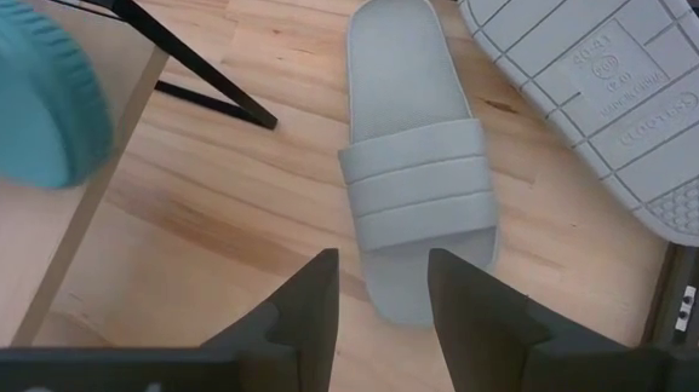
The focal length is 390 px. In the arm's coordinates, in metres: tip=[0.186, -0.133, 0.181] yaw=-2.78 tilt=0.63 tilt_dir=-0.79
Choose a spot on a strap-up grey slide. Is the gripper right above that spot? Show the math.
Strap-up grey slide: at (418, 155)
Where the gripper would land: (442, 271)
Gap right in the image ≈ -0.008 m
Gap up in the image ≈ 0.072 m
Image right, in the arm's axes = (cos(yaw), sin(yaw)) = (cos(-2.78), sin(-2.78)) = (-0.935, -0.354)
Image up, in the arm's axes = (-sin(yaw), cos(yaw)) = (0.354, -0.935)
Move = gap right × image right + gap up × image up = -0.008 × (-0.935, -0.354) + 0.072 × (0.354, -0.935) = (0.033, -0.064) m
Goal = tip + move = (0.186, -0.133) + (0.033, -0.064) = (0.219, -0.197) m
Length of the move = √(0.033² + (-0.064)²) = 0.072 m
Lined up (within 0.02 m)? 0.072 ≥ 0.02, so no
